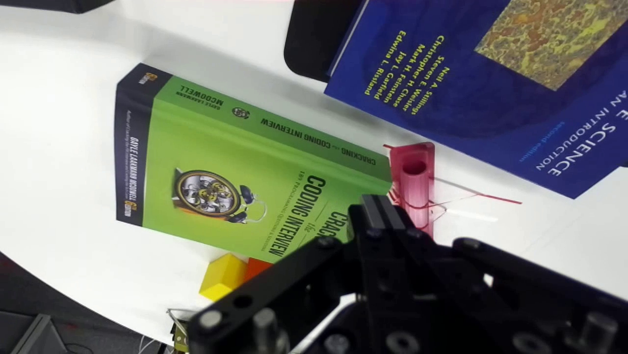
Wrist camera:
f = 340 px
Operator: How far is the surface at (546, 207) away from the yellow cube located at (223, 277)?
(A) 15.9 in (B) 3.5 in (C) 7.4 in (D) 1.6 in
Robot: A
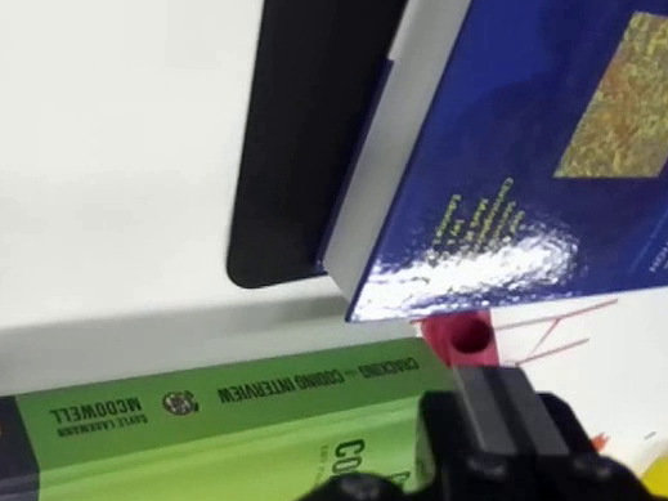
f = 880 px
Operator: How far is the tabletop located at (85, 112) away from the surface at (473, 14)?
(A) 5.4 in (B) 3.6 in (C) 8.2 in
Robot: A
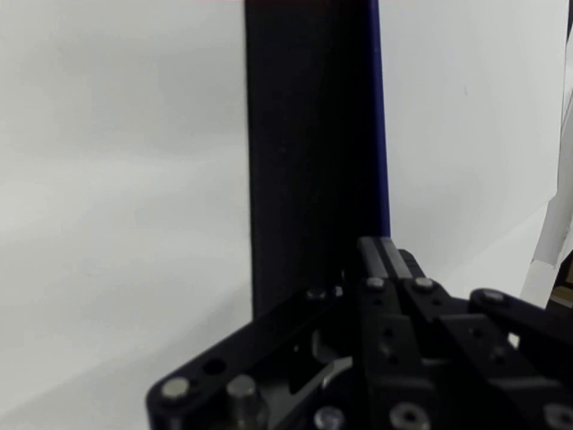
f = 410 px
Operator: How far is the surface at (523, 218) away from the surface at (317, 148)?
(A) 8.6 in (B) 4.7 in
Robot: A
